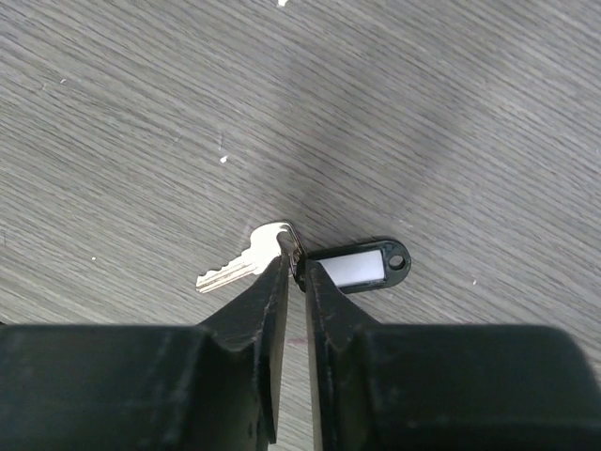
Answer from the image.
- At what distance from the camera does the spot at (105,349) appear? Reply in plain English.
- About 3.3 centimetres.
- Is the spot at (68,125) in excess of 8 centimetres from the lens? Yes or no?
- yes
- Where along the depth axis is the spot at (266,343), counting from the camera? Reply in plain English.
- 7.7 centimetres or so.
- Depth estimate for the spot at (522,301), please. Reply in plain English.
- Somewhere near 15.6 centimetres.
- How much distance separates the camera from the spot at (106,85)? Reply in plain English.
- It's roughly 14.2 centimetres from the lens.
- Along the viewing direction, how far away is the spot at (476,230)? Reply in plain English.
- The depth is 14.8 centimetres.
